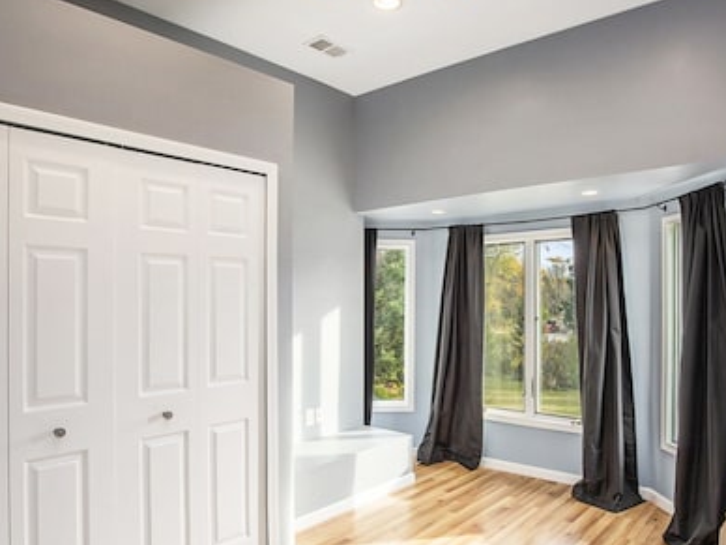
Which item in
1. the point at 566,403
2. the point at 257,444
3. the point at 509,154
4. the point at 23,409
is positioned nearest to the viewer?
the point at 23,409

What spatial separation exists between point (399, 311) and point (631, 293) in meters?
2.07

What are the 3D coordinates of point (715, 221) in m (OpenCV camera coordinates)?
(2.01, -0.29, 3.04)

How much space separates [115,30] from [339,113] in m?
2.26

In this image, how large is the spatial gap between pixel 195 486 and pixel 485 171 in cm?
259

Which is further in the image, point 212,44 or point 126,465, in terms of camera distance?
point 212,44

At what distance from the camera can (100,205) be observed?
249 cm

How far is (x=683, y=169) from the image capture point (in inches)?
117

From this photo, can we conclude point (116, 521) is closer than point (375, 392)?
Yes

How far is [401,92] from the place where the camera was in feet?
14.4

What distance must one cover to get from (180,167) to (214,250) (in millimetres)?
407

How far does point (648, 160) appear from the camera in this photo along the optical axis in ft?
9.95

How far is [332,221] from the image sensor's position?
454 cm

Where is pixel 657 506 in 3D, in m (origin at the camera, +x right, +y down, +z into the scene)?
(2.04, 1.61, 3.66)

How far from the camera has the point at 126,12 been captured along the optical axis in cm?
340

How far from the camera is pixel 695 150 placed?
2866 millimetres

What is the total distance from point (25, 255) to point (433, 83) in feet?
9.60

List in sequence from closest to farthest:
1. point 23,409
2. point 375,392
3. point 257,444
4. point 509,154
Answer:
point 23,409 < point 257,444 < point 509,154 < point 375,392

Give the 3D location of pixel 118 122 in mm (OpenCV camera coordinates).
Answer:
(-1022, -632, 2548)

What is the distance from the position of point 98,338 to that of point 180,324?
0.36 metres

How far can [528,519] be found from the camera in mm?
3568

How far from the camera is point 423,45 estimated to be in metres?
3.72
